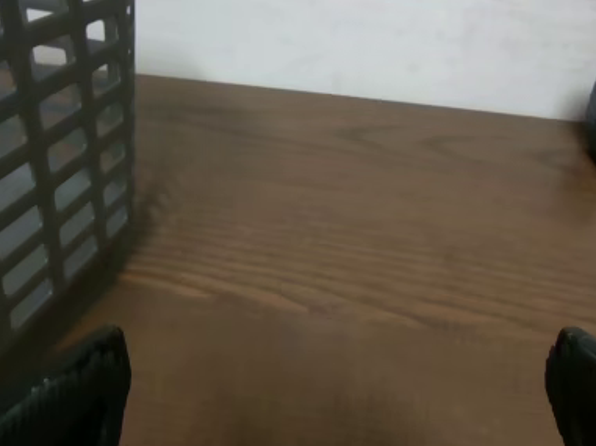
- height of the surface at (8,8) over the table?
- About 18.6cm
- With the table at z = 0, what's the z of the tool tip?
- About 16.1cm
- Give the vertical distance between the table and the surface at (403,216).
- About 0.0cm
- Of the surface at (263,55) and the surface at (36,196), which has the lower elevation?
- The surface at (263,55)
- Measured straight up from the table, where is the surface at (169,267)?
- About 0.0cm
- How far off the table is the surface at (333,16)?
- About 8.9cm
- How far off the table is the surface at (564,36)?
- About 9.6cm
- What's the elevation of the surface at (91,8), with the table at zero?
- About 17.6cm
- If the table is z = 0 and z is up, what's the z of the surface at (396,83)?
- About 2.1cm
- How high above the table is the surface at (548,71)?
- About 5.5cm
